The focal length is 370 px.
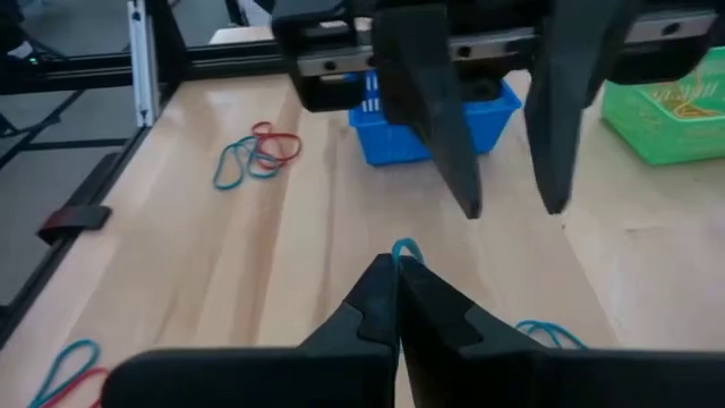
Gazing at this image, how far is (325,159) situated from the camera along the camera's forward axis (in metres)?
0.378

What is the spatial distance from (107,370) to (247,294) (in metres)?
0.099

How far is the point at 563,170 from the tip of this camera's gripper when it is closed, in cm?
6.2

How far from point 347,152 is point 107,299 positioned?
244 mm

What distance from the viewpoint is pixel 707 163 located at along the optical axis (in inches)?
13.11

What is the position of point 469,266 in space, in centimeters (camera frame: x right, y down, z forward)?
(8.0, 4.7, 27.7)

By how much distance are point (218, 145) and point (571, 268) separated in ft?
1.190

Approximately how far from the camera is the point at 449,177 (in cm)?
13.1

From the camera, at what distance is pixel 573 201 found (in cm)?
31.5

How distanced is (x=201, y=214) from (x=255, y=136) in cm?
11.8

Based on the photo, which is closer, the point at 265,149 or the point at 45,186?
the point at 265,149

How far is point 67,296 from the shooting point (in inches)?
11.17

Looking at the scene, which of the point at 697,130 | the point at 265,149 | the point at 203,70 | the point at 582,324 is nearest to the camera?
the point at 582,324

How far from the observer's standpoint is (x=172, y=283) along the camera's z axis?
0.935 ft

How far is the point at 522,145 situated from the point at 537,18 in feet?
0.780

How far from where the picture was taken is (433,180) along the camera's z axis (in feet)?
1.128

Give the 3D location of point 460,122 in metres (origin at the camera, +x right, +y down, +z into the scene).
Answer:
(0.034, -0.029, 0.130)

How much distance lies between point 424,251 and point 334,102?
0.476ft

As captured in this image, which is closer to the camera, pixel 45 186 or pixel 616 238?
pixel 616 238

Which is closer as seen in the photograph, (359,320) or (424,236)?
(359,320)

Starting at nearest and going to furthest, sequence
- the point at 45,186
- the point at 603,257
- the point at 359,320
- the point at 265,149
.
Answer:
1. the point at 359,320
2. the point at 603,257
3. the point at 265,149
4. the point at 45,186

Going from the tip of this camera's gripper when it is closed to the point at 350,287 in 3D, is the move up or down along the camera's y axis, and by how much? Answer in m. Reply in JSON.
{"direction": "down", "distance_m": 0.042}

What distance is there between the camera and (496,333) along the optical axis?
2.47 inches

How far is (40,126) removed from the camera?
208.3 centimetres

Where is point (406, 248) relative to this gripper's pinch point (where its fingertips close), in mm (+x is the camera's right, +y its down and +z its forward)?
(23, 16, 183)

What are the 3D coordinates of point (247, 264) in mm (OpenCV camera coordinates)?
(-93, 48, 293)

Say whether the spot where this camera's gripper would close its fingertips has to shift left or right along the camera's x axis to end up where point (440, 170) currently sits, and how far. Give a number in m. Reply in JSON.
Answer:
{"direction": "right", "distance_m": 0.019}
